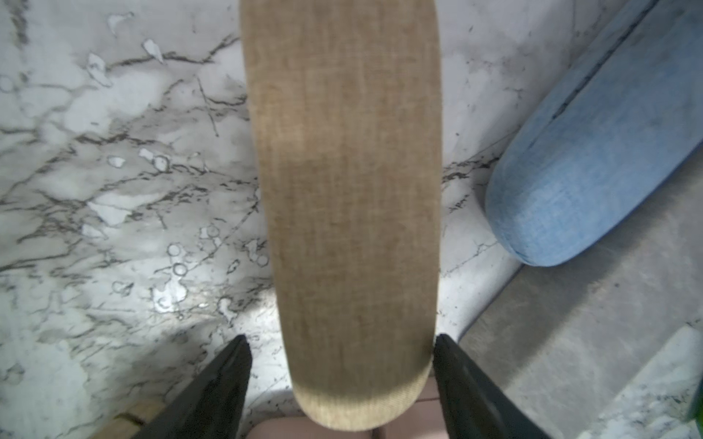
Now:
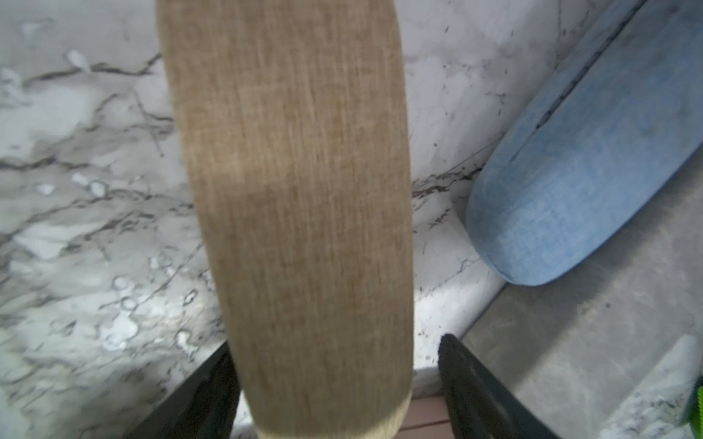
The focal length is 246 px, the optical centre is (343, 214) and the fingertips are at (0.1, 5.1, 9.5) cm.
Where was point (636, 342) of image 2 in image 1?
[643, 323]
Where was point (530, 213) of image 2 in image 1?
[547, 193]
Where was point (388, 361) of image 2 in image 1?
[415, 324]
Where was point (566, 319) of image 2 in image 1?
[578, 297]
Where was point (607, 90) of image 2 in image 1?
[618, 84]
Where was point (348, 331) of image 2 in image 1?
[381, 291]
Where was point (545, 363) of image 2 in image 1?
[557, 337]
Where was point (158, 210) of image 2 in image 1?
[211, 184]
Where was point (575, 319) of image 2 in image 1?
[585, 297]
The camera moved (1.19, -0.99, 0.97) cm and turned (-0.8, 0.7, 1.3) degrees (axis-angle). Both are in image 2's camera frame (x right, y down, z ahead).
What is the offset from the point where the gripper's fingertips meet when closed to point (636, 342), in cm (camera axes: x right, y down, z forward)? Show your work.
Match in image 1: (643, 323)
Lens distortion: small
Corrected for the turn = (643, 323) rotated by (0.8, -0.7, -1.3) degrees = (636, 311)
Disparity in y = 311 - 342 = -31 px
Pixels from centre = 311 - 214 = 97 px
Depth = (focal length · move down - pixels from centre · move ahead) / disparity = (246 · (-0.99) - 97 · 0.97) / (-31) = (-243.54 - 94.09) / (-31) = -337.63 / (-31) = 10.9 cm
Right of the camera ≈ 13.0 cm
Down from the camera ≈ 5.3 cm
Offset = (right, down, depth) - fingertips = (13.0, 5.3, 10.9) - (0.1, 5.1, 9.5) = (12.9, 0.2, 1.4) cm
Between the fingers? no
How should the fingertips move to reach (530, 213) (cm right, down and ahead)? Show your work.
Match in image 1: (547, 193)
Lens distortion: small
Corrected for the turn = (547, 193) rotated by (0.8, -0.7, -1.3) degrees = (542, 185)
Disparity in y = 185 - 213 = -28 px
Pixels from centre = 185 - 214 = -29 px
Depth = (focal length · move down - pixels from centre · move ahead) / disparity = (246 · (-0.99) - (-29) · 0.97) / (-28) = (-243.54 - (-28.13)) / (-28) = -215.41 / (-28) = 7.7 cm
Right of the camera = (x - centre x) · depth / focal length = (530 - 343) · 7.7 / 246 = 5.9 cm
Down from the camera = (y - centre y) · depth / focal length = (213 - 214) · 7.7 / 246 = 0.0 cm
Offset = (right, down, depth) - fingertips = (5.9, 0.0, 7.7) - (0.1, 5.1, 9.5) = (5.8, -5.1, -1.8) cm
Between the fingers? no
